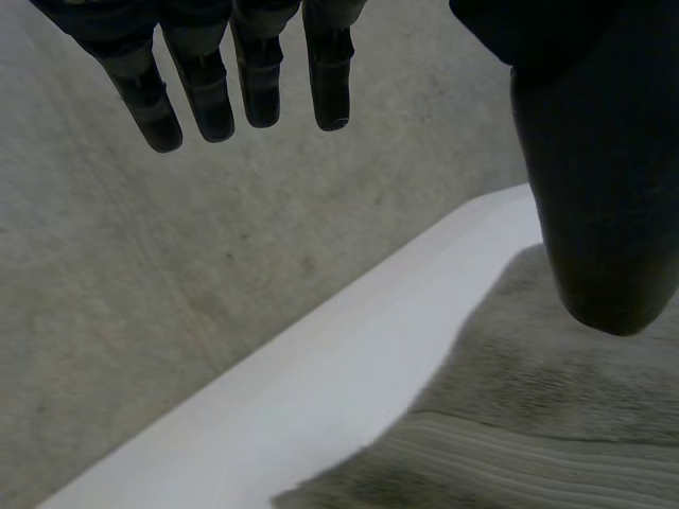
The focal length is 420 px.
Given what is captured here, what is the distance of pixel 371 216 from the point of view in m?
0.742

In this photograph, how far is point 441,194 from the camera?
824 mm

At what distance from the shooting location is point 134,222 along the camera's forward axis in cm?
56.1

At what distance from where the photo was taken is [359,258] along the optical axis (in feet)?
2.371

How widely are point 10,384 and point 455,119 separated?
843mm

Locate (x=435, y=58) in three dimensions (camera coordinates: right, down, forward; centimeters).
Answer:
(18.9, -39.8, 82.6)

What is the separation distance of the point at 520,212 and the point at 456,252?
146mm

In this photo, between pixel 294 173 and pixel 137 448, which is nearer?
pixel 137 448

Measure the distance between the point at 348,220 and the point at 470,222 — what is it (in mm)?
210

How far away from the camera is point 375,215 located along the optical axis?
2.447ft

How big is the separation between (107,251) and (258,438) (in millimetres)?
328

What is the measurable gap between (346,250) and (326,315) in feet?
0.494

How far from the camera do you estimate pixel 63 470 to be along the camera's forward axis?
50.5 centimetres

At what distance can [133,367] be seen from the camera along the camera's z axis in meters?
0.549

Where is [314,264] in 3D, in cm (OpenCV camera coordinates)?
(-4.2, 1.1, 68.3)

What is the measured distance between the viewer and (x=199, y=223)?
1.975 feet

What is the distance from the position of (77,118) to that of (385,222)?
0.490 metres

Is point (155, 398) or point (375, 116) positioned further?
point (375, 116)

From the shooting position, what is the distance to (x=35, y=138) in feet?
1.684

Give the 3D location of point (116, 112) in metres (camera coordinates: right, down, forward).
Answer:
(-0.303, -0.196, 0.558)
